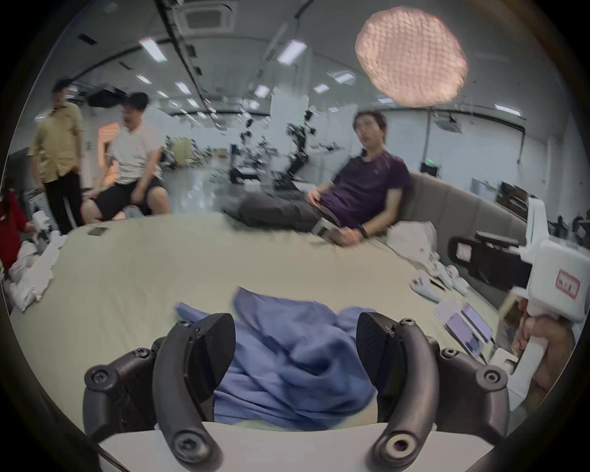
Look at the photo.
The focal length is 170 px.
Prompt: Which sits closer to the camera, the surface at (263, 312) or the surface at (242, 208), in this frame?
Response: the surface at (263, 312)

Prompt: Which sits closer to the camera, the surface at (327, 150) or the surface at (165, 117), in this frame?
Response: the surface at (327, 150)

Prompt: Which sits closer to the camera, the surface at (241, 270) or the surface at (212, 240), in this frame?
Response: the surface at (241, 270)

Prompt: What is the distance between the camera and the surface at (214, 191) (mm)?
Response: roughly 3152 millimeters

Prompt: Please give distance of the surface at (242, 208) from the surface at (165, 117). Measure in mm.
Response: roughly 7216 millimeters

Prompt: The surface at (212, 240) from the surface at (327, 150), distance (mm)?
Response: roughly 2417 millimeters

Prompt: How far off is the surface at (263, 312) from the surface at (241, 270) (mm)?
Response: roughly 171 millimeters

